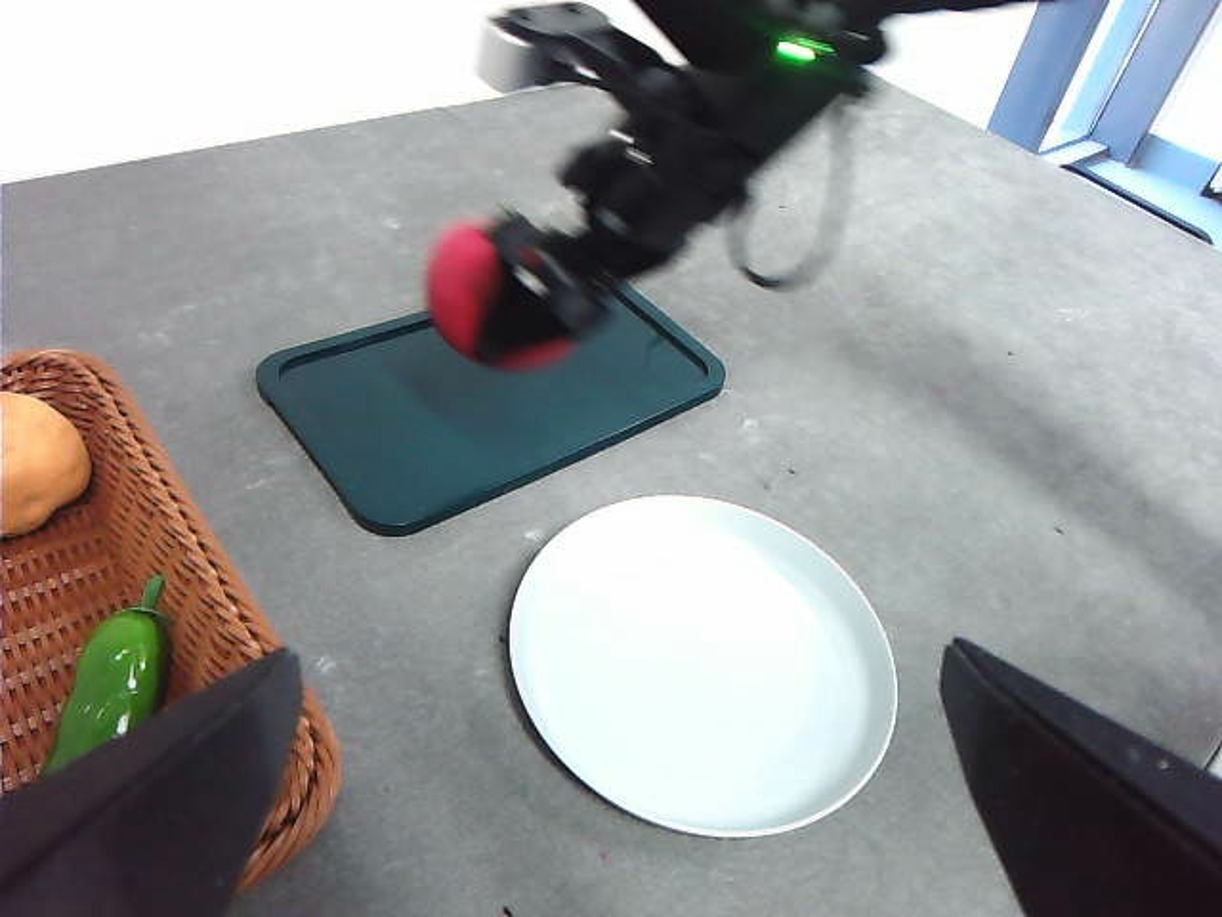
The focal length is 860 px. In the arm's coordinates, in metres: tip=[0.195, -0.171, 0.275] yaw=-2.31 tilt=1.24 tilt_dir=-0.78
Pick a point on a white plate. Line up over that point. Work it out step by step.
White plate: pixel (701, 663)
Spot straight below the gripper: below the image
Error right in the image ~ 0.064 m
Error up in the image ~ 0.191 m
Image right, in the arm's axes = (cos(yaw), sin(yaw)) = (cos(-2.31), sin(-2.31)) = (-0.674, -0.739)
Image up, in the arm's axes = (-sin(yaw), cos(yaw)) = (0.739, -0.674)
Move = error right * image right + error up * image up = 0.064 * (-0.674, -0.739) + 0.191 * (0.739, -0.674) = (0.098, -0.176) m
New position = tip + move = (0.195, -0.171) + (0.098, -0.176) = (0.293, -0.347) m
Distance to move = sqrt(0.098**2 + (-0.176)**2) = 0.201 m
Already lined up (within 0.02 m)? 0.201 >= 0.02, so no
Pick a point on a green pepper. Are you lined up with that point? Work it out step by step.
Green pepper: pixel (125, 660)
Spot straight below the gripper: below the image
Error right in the image ~ -0.176 m
Error up in the image ~ 0.138 m
Image right, in the arm's axes = (cos(yaw), sin(yaw)) = (cos(-2.31), sin(-2.31)) = (-0.674, -0.739)
Image up, in the arm's axes = (-sin(yaw), cos(yaw)) = (0.739, -0.674)
Move = error right * image right + error up * image up = -0.176 * (-0.674, -0.739) + 0.138 * (0.739, -0.674) = (0.221, 0.037) m
New position = tip + move = (0.195, -0.171) + (0.221, 0.037) = (0.416, -0.134) m
Distance to move = sqrt(0.221**2 + 0.037**2) = 0.224 m
Lined up (within 0.02 m)? 0.224 >= 0.02, so no
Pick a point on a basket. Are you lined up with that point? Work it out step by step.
Basket: pixel (73, 572)
Spot straight below the gripper: below the image
Error right in the image ~ -0.233 m
Error up in the image ~ 0.202 m
Image right, in the arm's axes = (cos(yaw), sin(yaw)) = (cos(-2.31), sin(-2.31)) = (-0.674, -0.739)
Image up, in the arm's axes = (-sin(yaw), cos(yaw)) = (0.739, -0.674)
Move = error right * image right + error up * image up = -0.233 * (-0.674, -0.739) + 0.202 * (0.739, -0.674) = (0.306, 0.036) m
New position = tip + move = (0.195, -0.171) + (0.306, 0.036) = (0.501, -0.135) m
Distance to move = sqrt(0.306**2 + 0.036**2) = 0.308 m
Lined up (within 0.02 m)? 0.308 >= 0.02, so no
